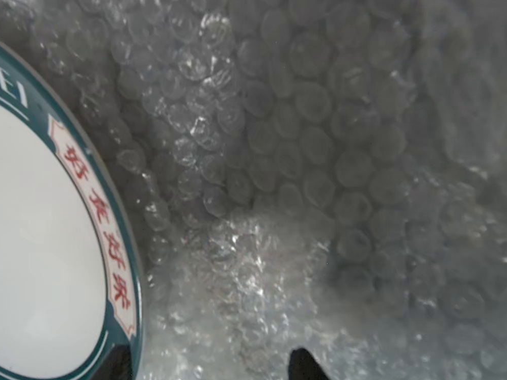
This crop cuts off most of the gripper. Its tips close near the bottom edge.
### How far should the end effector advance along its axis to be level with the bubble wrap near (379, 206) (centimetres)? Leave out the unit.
2.0

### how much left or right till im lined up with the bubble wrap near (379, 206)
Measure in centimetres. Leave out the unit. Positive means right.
4.5

